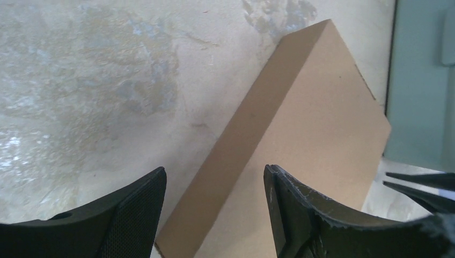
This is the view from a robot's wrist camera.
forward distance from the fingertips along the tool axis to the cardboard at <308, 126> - 2.5 in.
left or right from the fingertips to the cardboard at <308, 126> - Right.
